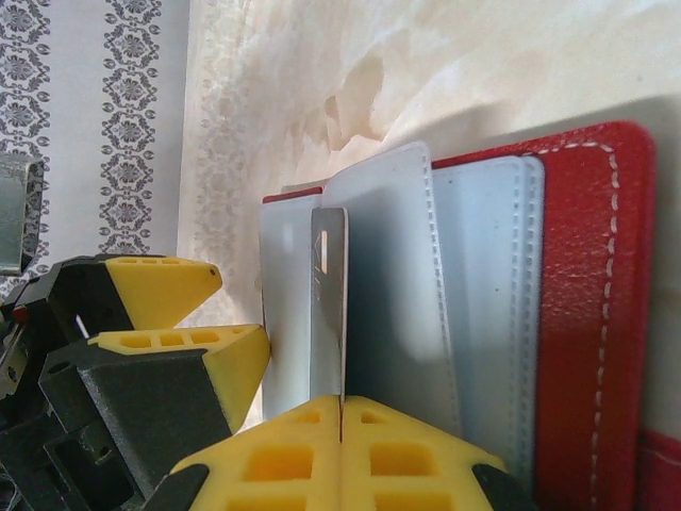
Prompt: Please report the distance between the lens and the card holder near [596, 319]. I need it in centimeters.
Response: 6 centimeters

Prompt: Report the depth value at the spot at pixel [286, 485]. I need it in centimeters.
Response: 6 centimeters

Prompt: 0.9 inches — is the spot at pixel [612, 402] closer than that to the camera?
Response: no

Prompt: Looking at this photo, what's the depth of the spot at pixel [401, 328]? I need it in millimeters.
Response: 95 millimeters

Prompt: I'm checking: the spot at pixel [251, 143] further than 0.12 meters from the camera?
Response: yes

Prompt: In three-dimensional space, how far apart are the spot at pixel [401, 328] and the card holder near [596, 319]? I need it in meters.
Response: 0.04 meters

